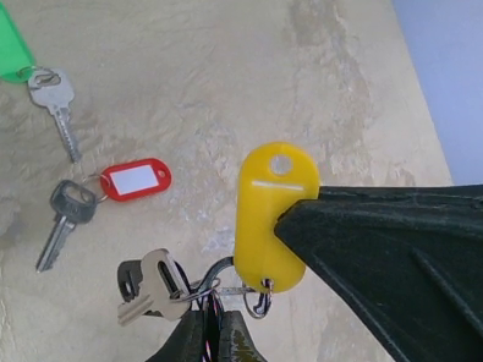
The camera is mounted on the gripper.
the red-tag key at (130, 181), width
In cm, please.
Probably around 2.2 centimeters.
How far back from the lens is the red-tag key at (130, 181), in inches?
That's 11.1 inches.
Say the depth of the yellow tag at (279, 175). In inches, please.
It's 5.0 inches away.
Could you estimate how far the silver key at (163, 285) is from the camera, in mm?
Roughly 155 millimeters from the viewpoint.
